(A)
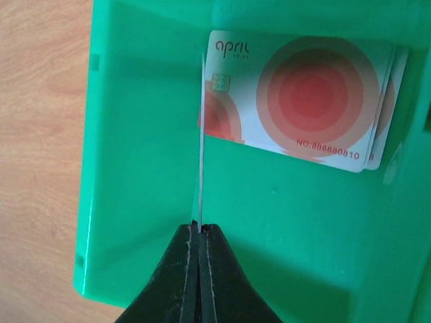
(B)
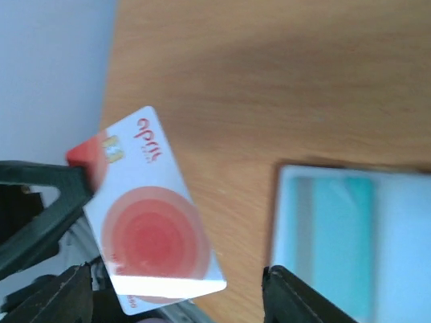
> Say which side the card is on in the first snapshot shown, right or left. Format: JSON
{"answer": "right"}
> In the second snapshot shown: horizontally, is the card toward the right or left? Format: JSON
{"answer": "left"}
